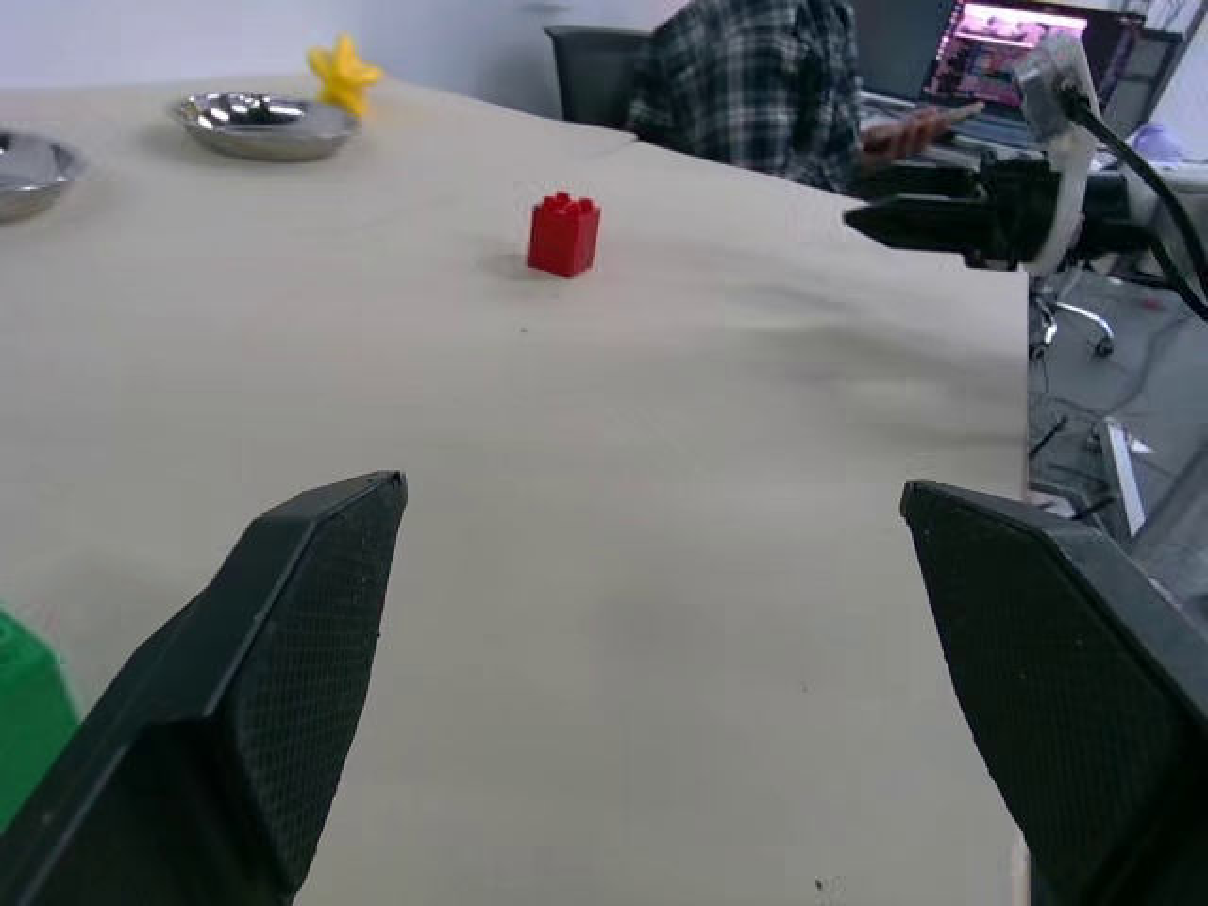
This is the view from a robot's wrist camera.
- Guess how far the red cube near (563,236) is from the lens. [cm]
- 44.9 centimeters
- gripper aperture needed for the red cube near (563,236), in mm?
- 39 millimeters
